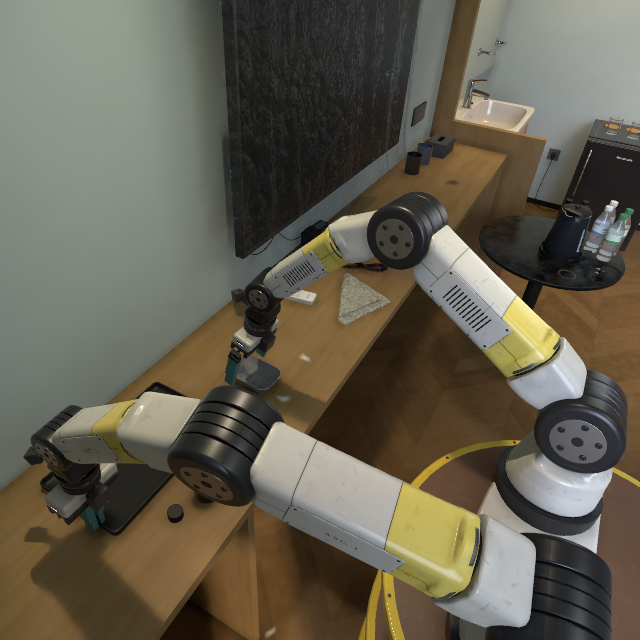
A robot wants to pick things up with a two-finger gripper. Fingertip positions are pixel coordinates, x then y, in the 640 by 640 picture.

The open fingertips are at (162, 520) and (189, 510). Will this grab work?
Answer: Yes

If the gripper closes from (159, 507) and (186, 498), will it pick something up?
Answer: No

